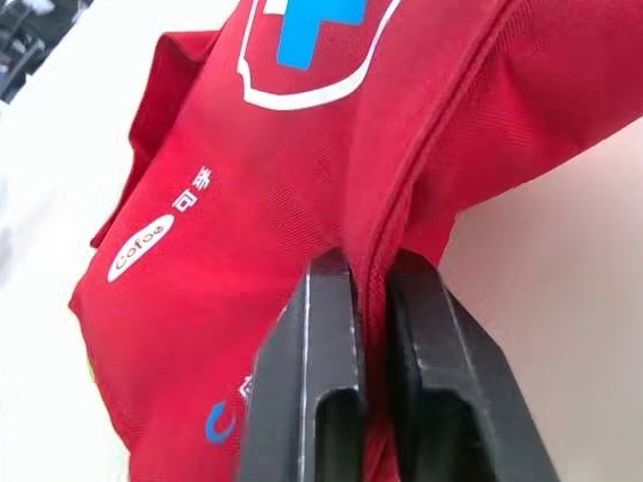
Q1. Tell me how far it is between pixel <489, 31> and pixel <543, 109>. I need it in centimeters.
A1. The distance is about 2.4 cm.

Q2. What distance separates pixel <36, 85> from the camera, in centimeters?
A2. Approximately 55.7 cm.

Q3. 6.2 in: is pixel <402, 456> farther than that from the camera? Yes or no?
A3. no

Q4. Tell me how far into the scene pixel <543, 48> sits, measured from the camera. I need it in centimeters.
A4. It's 7.6 cm away.

